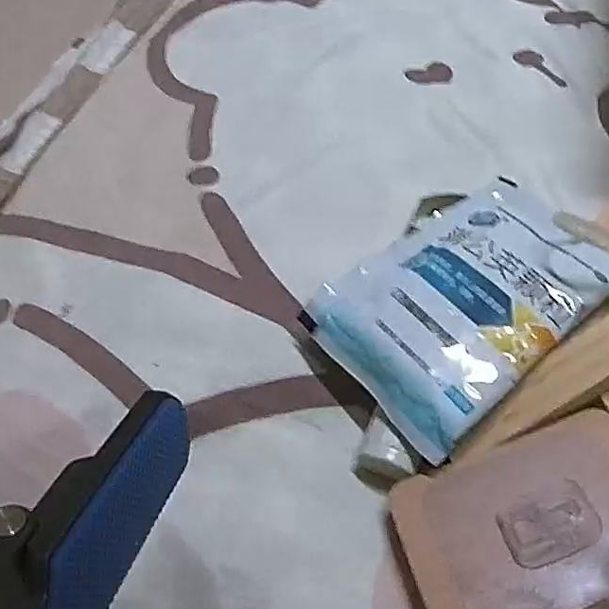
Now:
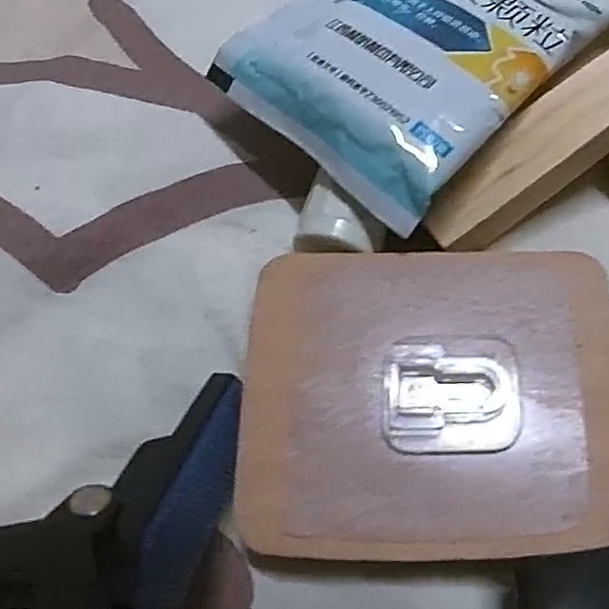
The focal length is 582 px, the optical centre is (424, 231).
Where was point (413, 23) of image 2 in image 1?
[456, 297]
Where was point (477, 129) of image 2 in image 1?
[494, 390]
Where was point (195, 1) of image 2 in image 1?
[288, 219]
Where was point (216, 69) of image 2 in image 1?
[305, 315]
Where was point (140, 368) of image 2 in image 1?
[226, 513]
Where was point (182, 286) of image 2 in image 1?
[263, 461]
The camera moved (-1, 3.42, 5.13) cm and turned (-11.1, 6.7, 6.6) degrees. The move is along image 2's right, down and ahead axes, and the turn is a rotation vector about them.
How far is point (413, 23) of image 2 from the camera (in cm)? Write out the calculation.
Same point in image 1: (456, 297)
Lens distortion: too large to triangulate
Depth by eye ≈ 13.3 cm
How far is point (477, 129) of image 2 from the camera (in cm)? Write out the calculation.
Same point in image 1: (494, 390)
Lens distortion: small
Without the rotation = (494, 390) rotated by (11.1, -6.7, -6.6) degrees = (435, 268)
Parallax in y = 268 - 129 = 139 px
Pixels from centre = 268 - 231 = 37 px
Depth = (focal length * move down - pixels from centre * move ahead) / parallax = (582 * 3.42 - 37 * 5.13) / 139 = (1990.44 - 189.81) / 139 = 1800.63 / 139 = 13.0 cm
